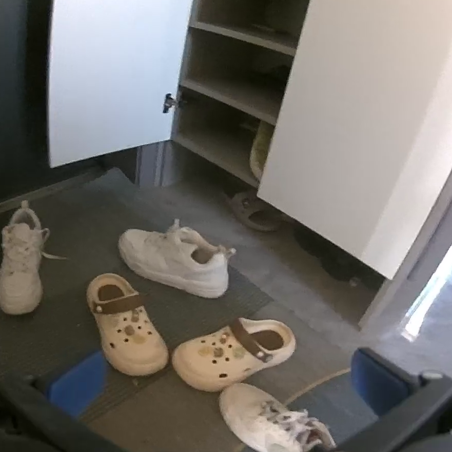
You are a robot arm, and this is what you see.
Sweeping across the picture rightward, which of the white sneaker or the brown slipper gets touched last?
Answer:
the brown slipper
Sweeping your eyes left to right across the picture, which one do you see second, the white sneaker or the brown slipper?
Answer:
the brown slipper
